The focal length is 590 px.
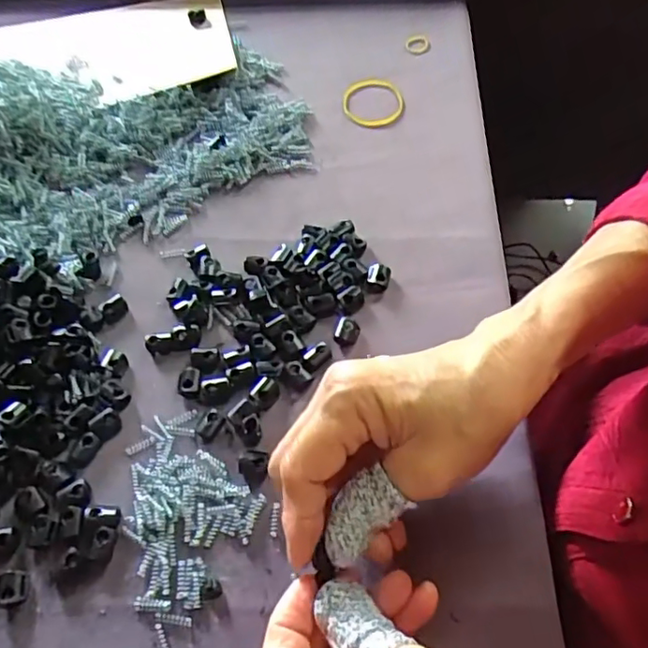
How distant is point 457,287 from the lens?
1.147 feet

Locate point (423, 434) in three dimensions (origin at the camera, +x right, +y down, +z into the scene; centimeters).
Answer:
(3.7, 4.2, 22.0)

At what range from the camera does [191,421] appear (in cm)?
30.9

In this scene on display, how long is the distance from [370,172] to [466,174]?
0.215 ft

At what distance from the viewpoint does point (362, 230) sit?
1.216 ft

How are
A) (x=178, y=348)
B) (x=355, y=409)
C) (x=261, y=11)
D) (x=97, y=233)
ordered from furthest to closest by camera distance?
(x=261, y=11) → (x=97, y=233) → (x=178, y=348) → (x=355, y=409)

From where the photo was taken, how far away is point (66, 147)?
411mm

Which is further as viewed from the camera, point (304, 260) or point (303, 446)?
point (304, 260)

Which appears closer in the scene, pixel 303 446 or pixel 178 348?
pixel 303 446

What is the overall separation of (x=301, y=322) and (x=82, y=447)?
0.420ft

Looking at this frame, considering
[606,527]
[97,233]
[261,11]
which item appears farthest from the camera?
[261,11]

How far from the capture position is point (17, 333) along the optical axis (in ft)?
1.054

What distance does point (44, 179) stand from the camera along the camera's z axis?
402 millimetres

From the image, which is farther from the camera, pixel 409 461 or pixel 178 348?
pixel 178 348

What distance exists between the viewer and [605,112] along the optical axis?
64.3 cm

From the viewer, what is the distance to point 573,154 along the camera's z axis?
2.239ft

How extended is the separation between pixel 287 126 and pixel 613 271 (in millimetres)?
255

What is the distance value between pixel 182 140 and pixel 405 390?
0.284m

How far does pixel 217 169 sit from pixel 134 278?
0.315ft

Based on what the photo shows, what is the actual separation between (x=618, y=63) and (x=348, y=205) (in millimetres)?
394

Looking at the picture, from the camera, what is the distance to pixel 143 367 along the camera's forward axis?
32.9 centimetres

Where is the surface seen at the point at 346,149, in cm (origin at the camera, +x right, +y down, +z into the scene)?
(1.6, -12.3, 42.0)

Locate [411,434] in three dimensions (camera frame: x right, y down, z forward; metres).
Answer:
(0.033, 0.042, 0.223)
